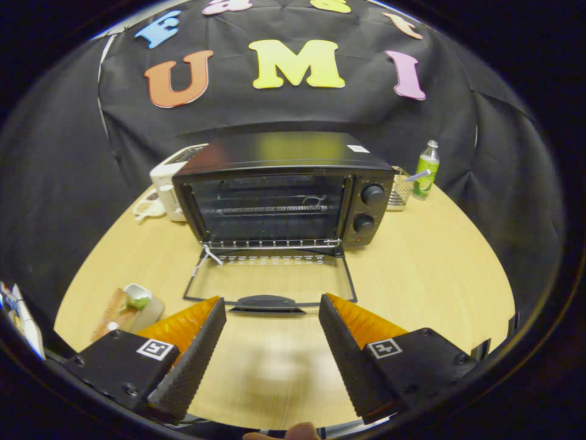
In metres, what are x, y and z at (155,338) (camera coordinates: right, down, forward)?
(-0.071, 0.072, 0.065)

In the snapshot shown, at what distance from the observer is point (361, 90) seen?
0.548m

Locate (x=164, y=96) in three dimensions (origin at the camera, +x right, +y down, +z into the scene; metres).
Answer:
(-0.487, -0.574, 0.490)

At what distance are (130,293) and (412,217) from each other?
64.2 centimetres

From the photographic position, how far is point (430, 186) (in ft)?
1.509

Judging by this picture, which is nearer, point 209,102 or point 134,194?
point 209,102

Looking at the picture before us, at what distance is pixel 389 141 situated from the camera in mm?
674

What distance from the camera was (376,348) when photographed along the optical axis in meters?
0.064

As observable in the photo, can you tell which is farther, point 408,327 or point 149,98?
point 149,98

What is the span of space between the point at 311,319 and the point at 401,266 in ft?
0.676

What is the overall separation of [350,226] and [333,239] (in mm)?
46

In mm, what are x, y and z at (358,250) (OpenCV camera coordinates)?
(128, 67, 363)

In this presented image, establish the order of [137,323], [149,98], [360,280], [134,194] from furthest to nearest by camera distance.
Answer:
[134,194], [149,98], [360,280], [137,323]

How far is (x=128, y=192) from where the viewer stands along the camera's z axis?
27.48 inches

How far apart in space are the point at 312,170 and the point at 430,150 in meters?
0.420

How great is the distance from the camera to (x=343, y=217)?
0.997ft

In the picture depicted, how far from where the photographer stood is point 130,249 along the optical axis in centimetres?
35.8

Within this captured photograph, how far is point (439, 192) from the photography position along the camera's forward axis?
1.789 ft

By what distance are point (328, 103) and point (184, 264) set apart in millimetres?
734

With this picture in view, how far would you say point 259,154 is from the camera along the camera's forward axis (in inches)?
11.41

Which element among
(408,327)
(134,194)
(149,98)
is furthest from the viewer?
(134,194)

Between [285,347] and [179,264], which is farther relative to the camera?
[179,264]

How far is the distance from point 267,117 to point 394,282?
2.254 feet
